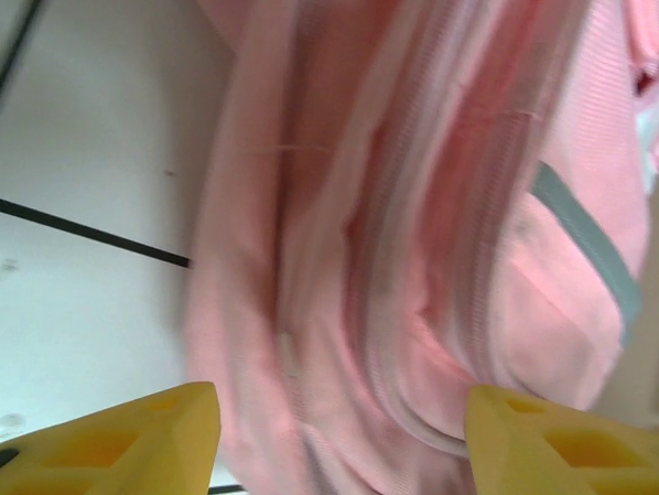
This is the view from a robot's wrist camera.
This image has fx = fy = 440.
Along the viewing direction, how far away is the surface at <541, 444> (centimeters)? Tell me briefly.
Seen from the camera, the surface at <541, 444> lies at a depth of 6.6 cm.
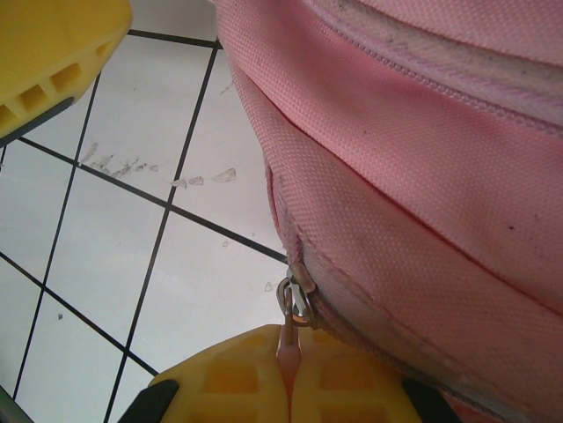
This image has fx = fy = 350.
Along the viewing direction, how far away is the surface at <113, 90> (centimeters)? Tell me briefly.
Seen from the camera, the surface at <113, 90> lies at a depth of 24.1 cm.
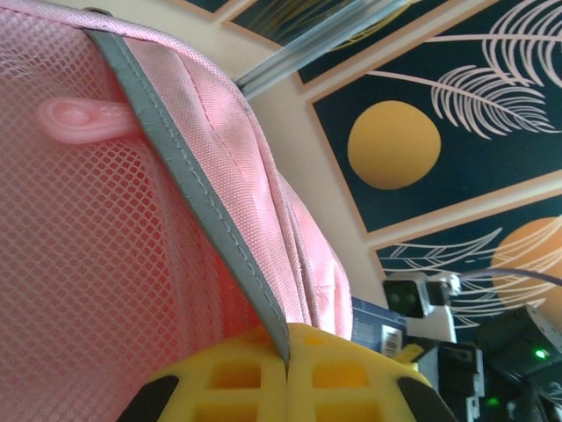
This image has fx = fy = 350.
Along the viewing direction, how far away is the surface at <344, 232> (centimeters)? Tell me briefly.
Seen from the camera, the surface at <344, 232> lies at a depth of 78.9 cm.
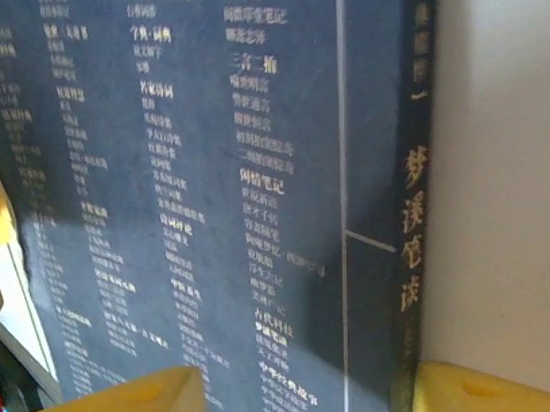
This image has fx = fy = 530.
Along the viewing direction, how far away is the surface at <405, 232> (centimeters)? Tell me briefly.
Seen from the camera, the surface at <405, 232> lies at a depth of 7.6 cm.
